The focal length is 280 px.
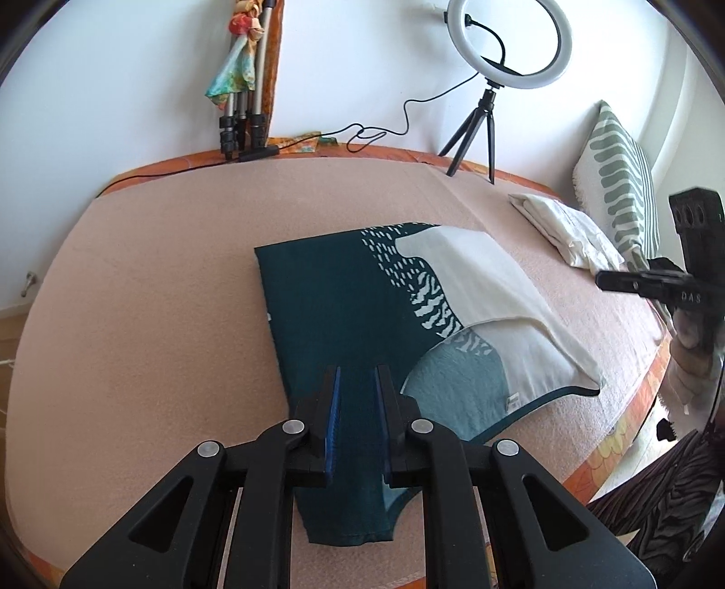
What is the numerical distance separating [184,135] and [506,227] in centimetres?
57.7

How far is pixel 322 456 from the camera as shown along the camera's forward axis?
0.223 ft

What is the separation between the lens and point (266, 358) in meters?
0.186

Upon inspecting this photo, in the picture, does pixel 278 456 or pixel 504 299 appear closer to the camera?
pixel 278 456

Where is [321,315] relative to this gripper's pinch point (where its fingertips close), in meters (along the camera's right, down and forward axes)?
(-0.026, -0.024, 0.067)

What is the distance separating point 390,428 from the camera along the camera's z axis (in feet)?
0.255

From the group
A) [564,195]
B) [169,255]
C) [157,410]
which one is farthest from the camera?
[564,195]

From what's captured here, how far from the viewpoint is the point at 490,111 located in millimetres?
405

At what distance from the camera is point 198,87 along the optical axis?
0.308 metres

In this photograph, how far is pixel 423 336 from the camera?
191mm

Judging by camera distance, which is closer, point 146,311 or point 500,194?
point 146,311

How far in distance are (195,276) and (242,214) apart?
3.96 inches

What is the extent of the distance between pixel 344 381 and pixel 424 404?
0.052m

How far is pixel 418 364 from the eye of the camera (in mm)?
178

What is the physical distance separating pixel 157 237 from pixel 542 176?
0.985 m

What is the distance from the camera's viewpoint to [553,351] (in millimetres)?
192

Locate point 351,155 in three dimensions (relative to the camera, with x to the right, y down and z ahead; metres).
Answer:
(-0.011, -0.257, 0.448)

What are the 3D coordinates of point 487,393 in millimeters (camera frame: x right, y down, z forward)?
(88, 63, 167)

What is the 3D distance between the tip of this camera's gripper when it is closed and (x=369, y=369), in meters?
0.045

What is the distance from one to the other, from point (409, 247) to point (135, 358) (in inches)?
9.68

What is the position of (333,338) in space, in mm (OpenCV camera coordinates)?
(-16, 26, 187)

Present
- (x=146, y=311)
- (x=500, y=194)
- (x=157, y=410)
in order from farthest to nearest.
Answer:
(x=500, y=194), (x=146, y=311), (x=157, y=410)

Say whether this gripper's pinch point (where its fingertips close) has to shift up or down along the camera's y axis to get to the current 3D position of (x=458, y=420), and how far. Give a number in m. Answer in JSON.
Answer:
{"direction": "down", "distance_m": 0.040}

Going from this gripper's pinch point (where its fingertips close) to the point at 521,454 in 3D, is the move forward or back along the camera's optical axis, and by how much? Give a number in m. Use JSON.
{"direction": "back", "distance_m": 0.071}

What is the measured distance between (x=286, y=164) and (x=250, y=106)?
120 mm

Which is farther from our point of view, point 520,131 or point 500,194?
point 520,131

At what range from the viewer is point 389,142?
0.515 meters
